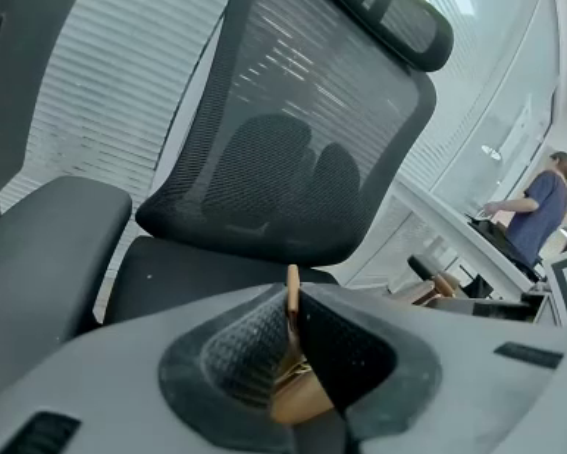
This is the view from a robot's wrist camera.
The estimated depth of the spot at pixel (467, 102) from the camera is 662 millimeters.
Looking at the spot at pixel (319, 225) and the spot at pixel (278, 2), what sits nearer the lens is the spot at pixel (278, 2).
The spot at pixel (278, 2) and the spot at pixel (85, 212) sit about 389 millimeters from each other.
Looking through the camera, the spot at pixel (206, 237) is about 405 millimeters away.
